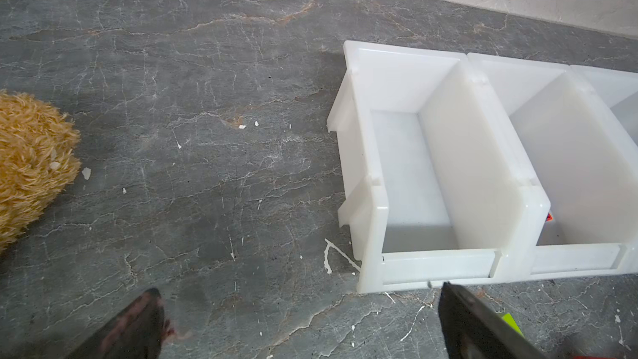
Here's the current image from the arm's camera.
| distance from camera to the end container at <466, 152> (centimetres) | 25 |
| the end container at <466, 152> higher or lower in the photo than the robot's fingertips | higher |
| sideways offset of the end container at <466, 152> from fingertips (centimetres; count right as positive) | 14 |
